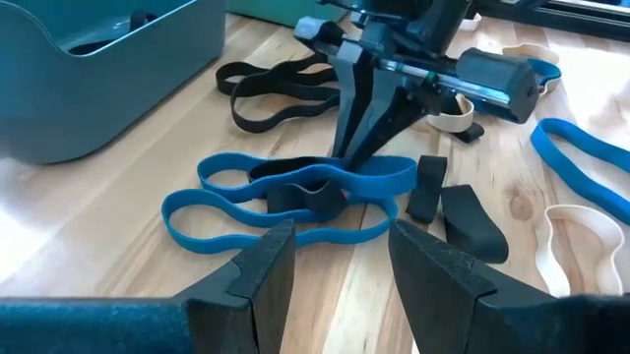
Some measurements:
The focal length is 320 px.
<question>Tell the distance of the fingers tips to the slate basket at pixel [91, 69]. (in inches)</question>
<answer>8.0 inches</answer>
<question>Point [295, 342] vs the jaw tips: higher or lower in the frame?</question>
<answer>lower</answer>
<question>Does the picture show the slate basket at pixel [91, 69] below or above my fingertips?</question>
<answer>above</answer>
